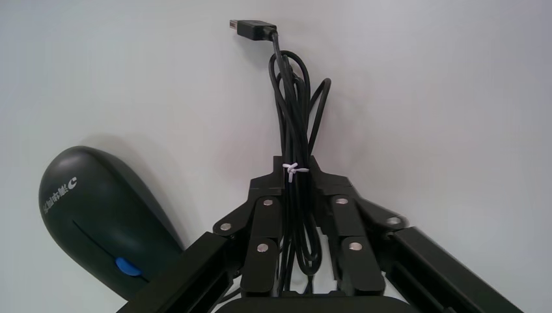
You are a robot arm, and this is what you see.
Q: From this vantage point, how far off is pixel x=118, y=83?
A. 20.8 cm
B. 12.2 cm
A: A
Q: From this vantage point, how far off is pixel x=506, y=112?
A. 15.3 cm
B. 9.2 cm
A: A
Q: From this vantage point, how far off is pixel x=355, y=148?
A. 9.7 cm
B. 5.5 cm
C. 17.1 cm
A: C
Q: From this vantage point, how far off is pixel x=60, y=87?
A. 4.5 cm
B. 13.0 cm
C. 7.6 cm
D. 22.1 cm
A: D
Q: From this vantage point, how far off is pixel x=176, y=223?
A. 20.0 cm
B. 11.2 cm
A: A
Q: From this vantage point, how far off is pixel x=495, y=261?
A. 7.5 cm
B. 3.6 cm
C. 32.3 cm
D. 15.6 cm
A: D
